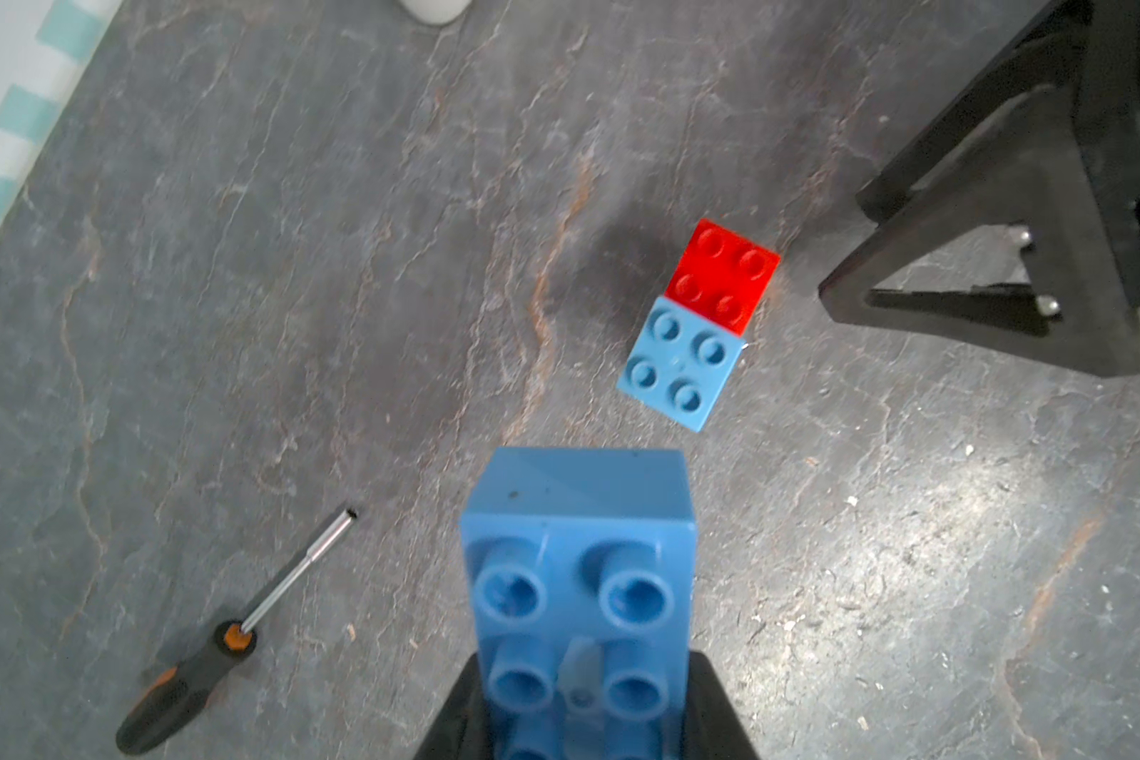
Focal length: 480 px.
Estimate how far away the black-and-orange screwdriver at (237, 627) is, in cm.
27.0
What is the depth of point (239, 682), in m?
0.296
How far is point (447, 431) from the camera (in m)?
0.257
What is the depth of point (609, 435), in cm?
24.1
